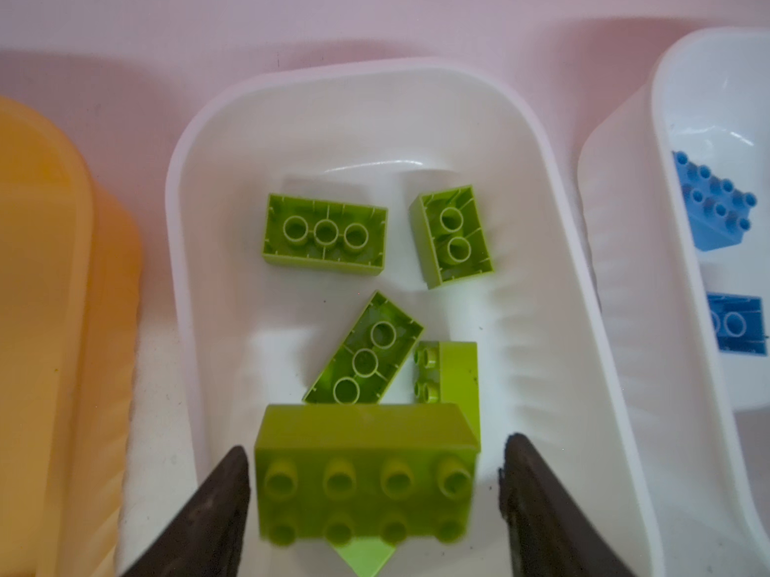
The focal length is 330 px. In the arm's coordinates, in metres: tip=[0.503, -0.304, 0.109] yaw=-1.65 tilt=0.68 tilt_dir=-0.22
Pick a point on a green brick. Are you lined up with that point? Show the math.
Green brick: pixel (355, 378)
Where the gripper would land if it went straight down: (343, 471)
Offset right in the image ≈ 0.014 m
Offset up in the image ≈ 0.019 m
Image right, in the arm's axes = (cos(yaw), sin(yaw)) = (cos(-1.65), sin(-1.65)) = (-0.079, -0.997)
Image up, in the arm's axes = (-sin(yaw), cos(yaw)) = (0.997, -0.079)
Move = offset right × image right + offset up × image up = 0.014 × (-0.079, -0.997) + 0.019 × (0.997, -0.079) = (0.018, -0.015) m
Target = tip + move = (0.503, -0.304) + (0.018, -0.015) = (0.521, -0.319) m
Distance to move = √(0.018² + (-0.015)²) = 0.023 m
Lined up (within 0.02 m)? 0.023 ≥ 0.02, so no
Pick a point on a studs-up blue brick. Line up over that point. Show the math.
Studs-up blue brick: pixel (717, 204)
Where the gripper would land if it went straight down: (343, 471)
Offset right in the image ≈ 0.231 m
Offset up in the image ≈ 0.112 m
Image right, in the arm's axes = (cos(yaw), sin(yaw)) = (cos(-1.65), sin(-1.65)) = (-0.079, -0.997)
Image up, in the arm's axes = (-sin(yaw), cos(yaw)) = (0.997, -0.079)
Move = offset right × image right + offset up × image up = 0.231 × (-0.079, -0.997) + 0.112 × (0.997, -0.079) = (0.093, -0.239) m
Target = tip + move = (0.503, -0.304) + (0.093, -0.239) = (0.596, -0.543) m
Distance to move = √(0.093² + (-0.239)²) = 0.256 m
Lined up before the move (within 0.02 m)? 0.256 ≥ 0.02, so no
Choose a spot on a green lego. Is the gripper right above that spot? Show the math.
Green lego: pixel (319, 234)
Where the gripper would land if it went straight down: (343, 471)
Offset right in the image ≈ -0.005 m
Offset up in the image ≈ 0.090 m
Image right, in the arm's axes = (cos(yaw), sin(yaw)) = (cos(-1.65), sin(-1.65)) = (-0.079, -0.997)
Image up, in the arm's axes = (-sin(yaw), cos(yaw)) = (0.997, -0.079)
Move = offset right × image right + offset up × image up = -0.005 × (-0.079, -0.997) + 0.090 × (0.997, -0.079) = (0.090, -0.002) m
Target = tip + move = (0.503, -0.304) + (0.090, -0.002) = (0.593, -0.306) m
Distance to move = √(0.090² + (-0.002)²) = 0.090 m
Lined up (within 0.02 m)? 0.090 ≥ 0.02, so no
